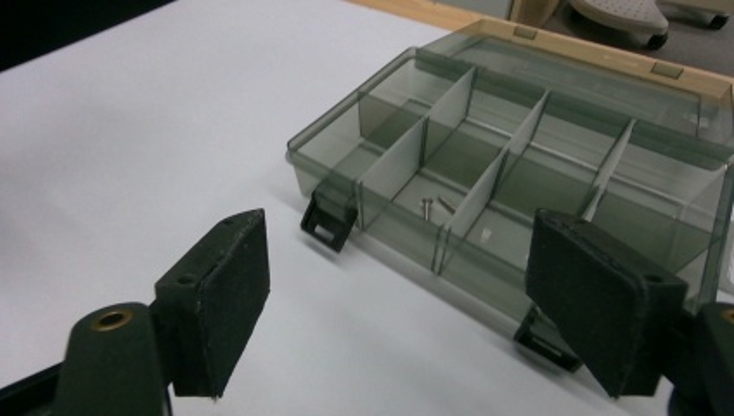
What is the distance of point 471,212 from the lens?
0.194 m

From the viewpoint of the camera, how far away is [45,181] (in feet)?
0.819

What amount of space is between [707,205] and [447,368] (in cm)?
15.4

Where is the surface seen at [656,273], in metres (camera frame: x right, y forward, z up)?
(0.052, 0.066, -0.012)

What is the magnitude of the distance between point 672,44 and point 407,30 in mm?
1610

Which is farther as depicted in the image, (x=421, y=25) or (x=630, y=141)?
(x=421, y=25)

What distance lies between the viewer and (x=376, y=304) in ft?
0.607

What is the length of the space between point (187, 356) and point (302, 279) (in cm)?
13.0

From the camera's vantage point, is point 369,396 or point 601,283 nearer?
point 601,283

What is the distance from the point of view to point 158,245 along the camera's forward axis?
0.698 ft

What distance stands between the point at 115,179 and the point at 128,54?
0.179 m

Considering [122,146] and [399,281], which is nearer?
[399,281]

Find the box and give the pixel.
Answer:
(520,156)

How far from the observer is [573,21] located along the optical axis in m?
1.600

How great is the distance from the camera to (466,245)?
0.512ft

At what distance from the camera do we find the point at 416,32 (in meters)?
0.362

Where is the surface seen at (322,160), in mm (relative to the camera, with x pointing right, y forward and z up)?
(-27, 233, 29)

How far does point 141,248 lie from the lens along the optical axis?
0.694 feet
